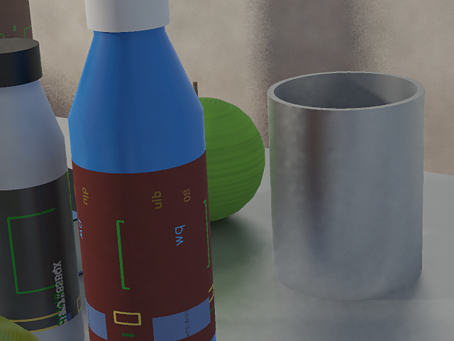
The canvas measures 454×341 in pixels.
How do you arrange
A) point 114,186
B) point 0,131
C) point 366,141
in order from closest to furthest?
1. point 114,186
2. point 0,131
3. point 366,141

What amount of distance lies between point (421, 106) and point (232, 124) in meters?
0.12

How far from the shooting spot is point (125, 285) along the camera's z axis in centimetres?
37.4

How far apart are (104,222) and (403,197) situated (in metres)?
0.15

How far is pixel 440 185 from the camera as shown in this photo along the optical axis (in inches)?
23.51

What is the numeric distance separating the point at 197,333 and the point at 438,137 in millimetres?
429

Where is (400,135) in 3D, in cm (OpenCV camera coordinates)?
(7.5, -1.5, 44.1)

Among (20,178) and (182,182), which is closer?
(182,182)

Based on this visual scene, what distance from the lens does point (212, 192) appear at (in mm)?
527

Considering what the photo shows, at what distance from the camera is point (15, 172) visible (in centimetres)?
39.0

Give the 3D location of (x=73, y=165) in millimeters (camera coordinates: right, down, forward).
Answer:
(-57, -2, 376)

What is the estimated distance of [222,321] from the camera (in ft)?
1.46

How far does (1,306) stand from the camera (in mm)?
409

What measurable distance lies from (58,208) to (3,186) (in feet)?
0.08

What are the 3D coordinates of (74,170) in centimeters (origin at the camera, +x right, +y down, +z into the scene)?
(-5.7, 0.0, 37.6)

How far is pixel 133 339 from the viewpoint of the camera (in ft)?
1.25

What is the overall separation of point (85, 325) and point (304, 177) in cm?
11.7

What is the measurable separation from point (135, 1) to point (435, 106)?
0.46 m

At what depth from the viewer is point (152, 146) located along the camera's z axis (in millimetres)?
358

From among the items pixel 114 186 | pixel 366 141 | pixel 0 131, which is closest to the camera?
pixel 114 186

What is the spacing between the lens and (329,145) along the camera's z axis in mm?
438

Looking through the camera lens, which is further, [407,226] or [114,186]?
[407,226]
